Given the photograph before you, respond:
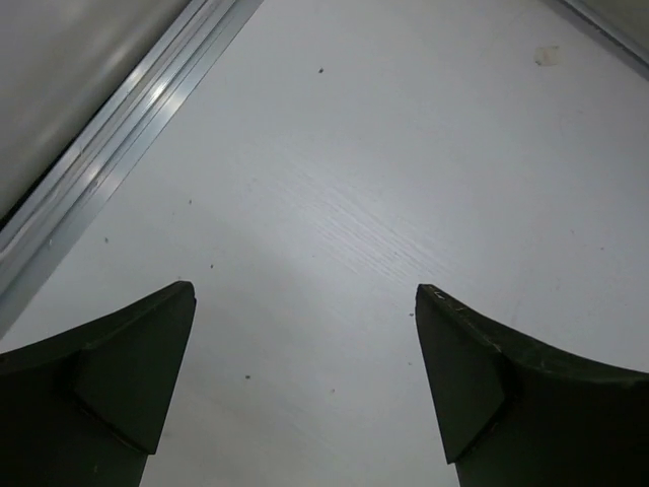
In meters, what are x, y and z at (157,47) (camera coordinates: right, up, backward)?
(-0.147, 0.185, -0.365)

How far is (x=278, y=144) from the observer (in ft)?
1.203

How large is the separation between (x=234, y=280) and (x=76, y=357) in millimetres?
270

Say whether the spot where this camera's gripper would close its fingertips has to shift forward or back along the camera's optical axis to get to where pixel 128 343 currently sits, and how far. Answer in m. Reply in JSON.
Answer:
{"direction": "back", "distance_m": 0.049}

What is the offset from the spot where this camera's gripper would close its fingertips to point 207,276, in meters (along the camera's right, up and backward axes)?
(-0.090, -0.009, -0.197)

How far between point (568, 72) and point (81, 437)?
516 millimetres

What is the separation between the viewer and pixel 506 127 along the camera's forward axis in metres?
0.403

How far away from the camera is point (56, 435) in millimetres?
74

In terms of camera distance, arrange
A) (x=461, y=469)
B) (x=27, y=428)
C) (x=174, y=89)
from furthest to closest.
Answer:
(x=174, y=89) → (x=461, y=469) → (x=27, y=428)

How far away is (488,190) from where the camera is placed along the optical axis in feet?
1.288

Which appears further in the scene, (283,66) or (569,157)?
(569,157)

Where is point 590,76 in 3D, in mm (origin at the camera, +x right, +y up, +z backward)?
(295, 184, -424)

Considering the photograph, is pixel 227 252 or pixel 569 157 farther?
pixel 569 157

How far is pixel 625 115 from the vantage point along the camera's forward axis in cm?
42.6

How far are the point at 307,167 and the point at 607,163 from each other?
320 millimetres

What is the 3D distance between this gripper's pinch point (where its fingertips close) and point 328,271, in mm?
213

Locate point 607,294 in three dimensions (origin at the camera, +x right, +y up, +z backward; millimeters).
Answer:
(297, -48, -401)

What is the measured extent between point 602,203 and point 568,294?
0.106 metres

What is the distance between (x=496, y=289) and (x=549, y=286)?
0.189 ft

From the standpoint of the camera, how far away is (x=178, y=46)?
366mm

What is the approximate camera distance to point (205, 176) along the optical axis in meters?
0.354

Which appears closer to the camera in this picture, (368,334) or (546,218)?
(368,334)

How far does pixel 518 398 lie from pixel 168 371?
0.332 feet

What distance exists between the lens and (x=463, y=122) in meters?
0.396

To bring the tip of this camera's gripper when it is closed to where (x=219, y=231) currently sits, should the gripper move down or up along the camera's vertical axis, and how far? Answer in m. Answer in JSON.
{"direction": "up", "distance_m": 0.030}

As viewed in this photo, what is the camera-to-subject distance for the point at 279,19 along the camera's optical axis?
1.243 feet

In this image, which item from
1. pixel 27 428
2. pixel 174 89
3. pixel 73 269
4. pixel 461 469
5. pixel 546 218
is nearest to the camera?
pixel 27 428
